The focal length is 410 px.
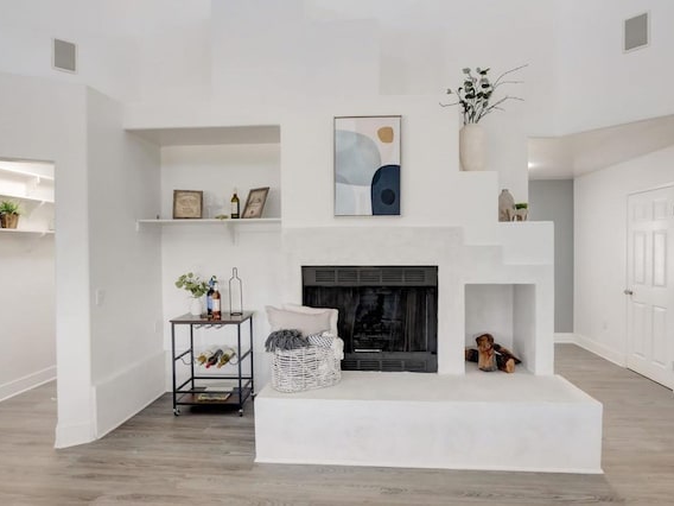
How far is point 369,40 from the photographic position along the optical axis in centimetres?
323

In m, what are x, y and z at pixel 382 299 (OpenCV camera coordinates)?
(0.37, 0.38, 3.32)

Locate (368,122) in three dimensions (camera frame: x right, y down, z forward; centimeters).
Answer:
(24, -98, 314)

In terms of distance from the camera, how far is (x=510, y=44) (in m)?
3.52

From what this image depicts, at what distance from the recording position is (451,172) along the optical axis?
3104mm

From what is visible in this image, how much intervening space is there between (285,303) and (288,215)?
680 millimetres

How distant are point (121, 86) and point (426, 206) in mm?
2910

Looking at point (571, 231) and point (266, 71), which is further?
point (571, 231)

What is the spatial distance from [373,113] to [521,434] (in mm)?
2428

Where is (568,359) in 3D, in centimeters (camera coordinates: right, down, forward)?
(277, 126, 483)

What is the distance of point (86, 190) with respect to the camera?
301cm

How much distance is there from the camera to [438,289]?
312 cm

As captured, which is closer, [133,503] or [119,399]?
[133,503]

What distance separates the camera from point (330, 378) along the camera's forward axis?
2.85 metres

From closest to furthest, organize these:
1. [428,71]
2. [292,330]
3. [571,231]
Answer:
[292,330], [428,71], [571,231]

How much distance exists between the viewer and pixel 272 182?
3842mm

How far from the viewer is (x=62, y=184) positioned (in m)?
3.00

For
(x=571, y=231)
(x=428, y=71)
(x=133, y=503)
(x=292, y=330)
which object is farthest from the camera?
(x=571, y=231)

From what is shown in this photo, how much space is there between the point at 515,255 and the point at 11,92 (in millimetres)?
3743

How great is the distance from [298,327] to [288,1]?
8.31ft

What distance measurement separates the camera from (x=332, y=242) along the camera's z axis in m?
3.19

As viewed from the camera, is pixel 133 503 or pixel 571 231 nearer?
pixel 133 503

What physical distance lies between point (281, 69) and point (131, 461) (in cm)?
301
